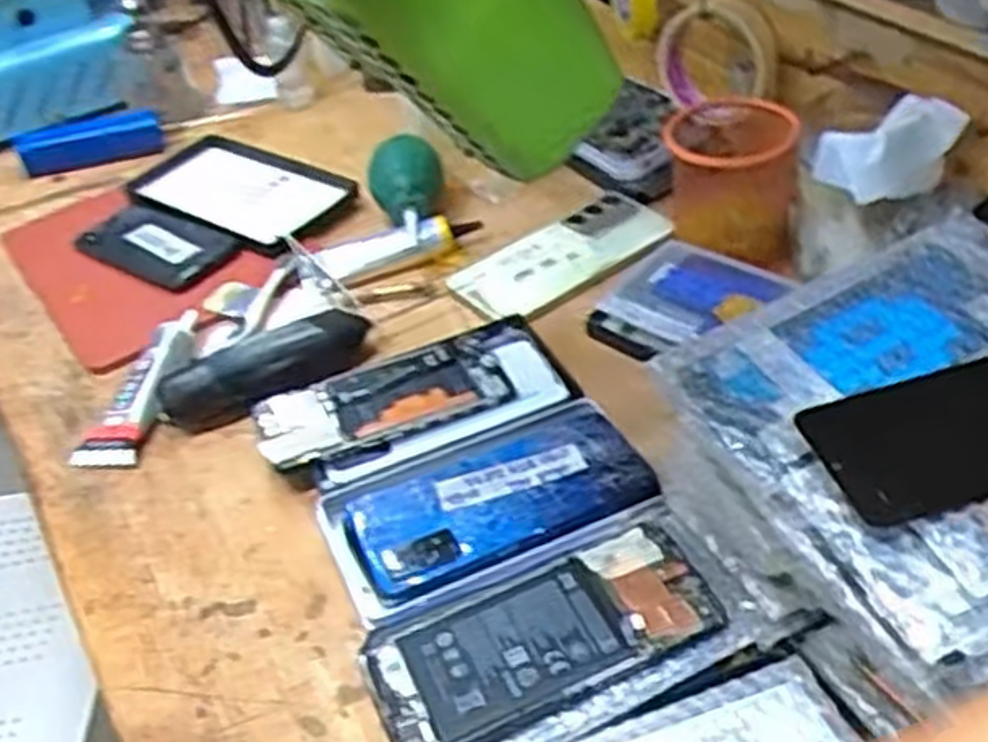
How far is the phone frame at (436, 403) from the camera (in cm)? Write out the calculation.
Opposite edges: (263, 459), (557, 359)
True size: about 19.3 cm
Size in pixels = sqrt((557 - 263)^2 + (459 - 359)^2) = 311 px
Focal length: about 1100 px
Distance from the camera = focal length * true size / size in pixels = 1100 * 19.3 / 311 = 68.3 cm
